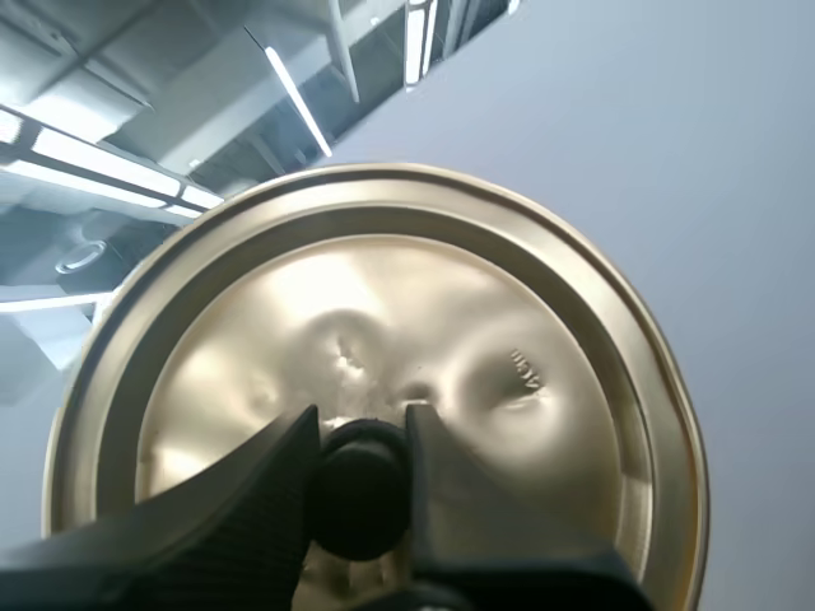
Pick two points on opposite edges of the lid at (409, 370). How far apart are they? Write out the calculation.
Physical size ≈ 17.0 cm
Edges: (97, 331), (689, 406)
Size in pixels = √((689 - 97)² + (406 - 331)²) = 597 px
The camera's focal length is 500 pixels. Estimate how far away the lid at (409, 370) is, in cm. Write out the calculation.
Depth = focal length · physical size / size in pixels = 500 · 17.0 / 597 = 14.2 cm
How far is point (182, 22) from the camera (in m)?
1.066
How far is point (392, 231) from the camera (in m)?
0.155
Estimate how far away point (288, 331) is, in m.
0.153
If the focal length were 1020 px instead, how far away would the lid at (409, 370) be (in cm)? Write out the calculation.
Depth = focal length · physical size / size in pixels = 1020 · 17.0 / 597 = 29.0 cm
